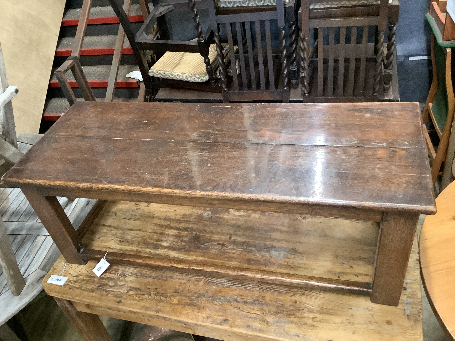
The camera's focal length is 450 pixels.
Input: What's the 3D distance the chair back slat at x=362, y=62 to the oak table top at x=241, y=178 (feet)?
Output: 3.3
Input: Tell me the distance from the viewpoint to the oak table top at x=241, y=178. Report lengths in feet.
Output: 4.1
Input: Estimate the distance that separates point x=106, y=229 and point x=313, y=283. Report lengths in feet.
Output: 2.6
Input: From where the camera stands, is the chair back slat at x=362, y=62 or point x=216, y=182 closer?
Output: point x=216, y=182
